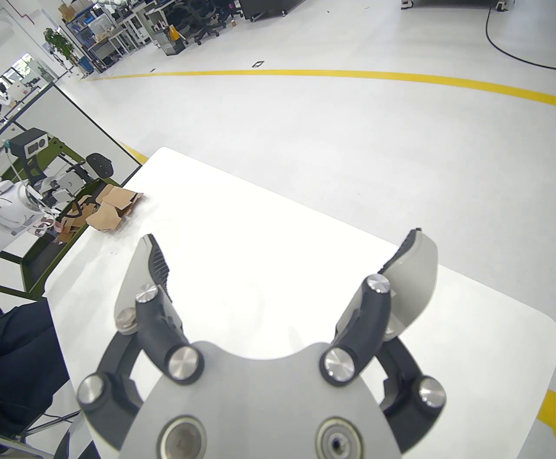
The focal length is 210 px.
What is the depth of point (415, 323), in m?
0.263
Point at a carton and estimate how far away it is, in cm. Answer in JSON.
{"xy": [113, 210], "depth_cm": 59.3}
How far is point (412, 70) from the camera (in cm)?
142.5
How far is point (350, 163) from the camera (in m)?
1.198
